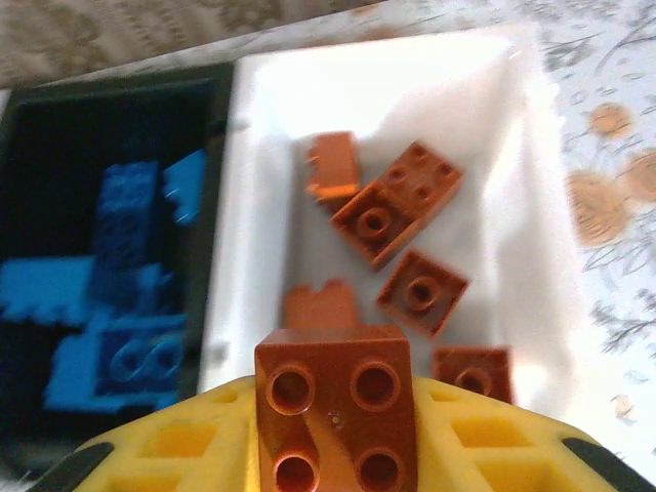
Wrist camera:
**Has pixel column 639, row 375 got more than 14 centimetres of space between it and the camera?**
yes

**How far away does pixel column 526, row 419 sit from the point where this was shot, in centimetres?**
~6.9 centimetres

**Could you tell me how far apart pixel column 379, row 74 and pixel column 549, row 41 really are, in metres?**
~0.141 metres

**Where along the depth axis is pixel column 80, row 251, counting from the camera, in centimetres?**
~21.9 centimetres

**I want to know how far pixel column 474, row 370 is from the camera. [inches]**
~6.5 inches

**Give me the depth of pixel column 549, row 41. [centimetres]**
~23.8 centimetres

